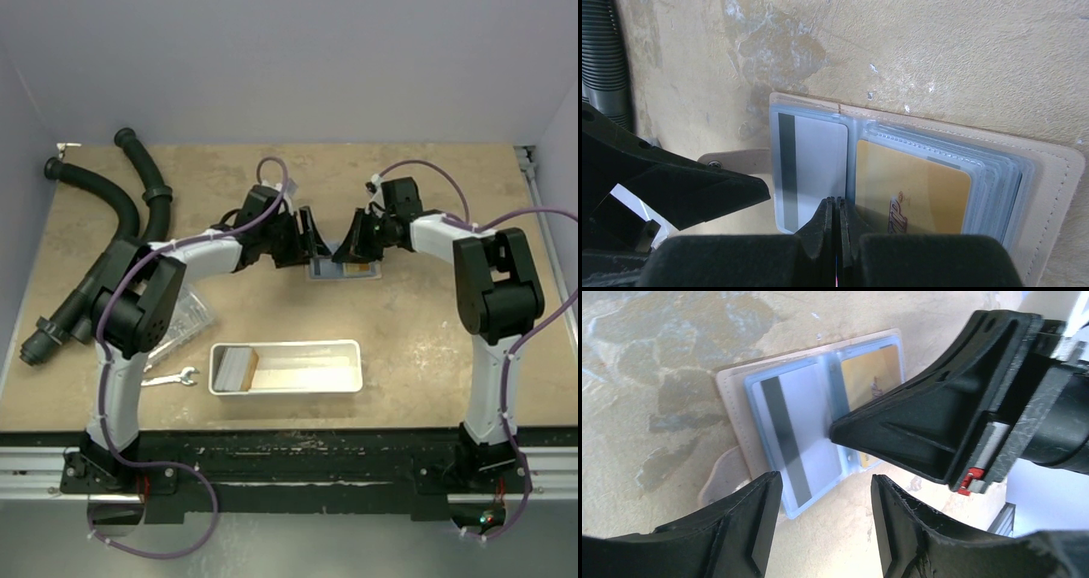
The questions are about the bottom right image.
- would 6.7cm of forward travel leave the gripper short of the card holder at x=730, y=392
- no
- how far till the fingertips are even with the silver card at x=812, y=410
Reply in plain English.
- In the gripper's forward direction, the gap from the tips to the silver card at x=812, y=410 measures 4.8cm.
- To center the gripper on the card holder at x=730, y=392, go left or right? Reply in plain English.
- From the hand's current position, the card holder at x=730, y=392 is to the left.
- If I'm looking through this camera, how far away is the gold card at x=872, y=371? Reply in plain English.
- By my estimate, the gold card at x=872, y=371 is 19.1cm from the camera.
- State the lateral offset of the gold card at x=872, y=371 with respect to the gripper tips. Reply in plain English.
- The left/right gap between the gripper fingers and the gold card at x=872, y=371 measures 3.2cm right.
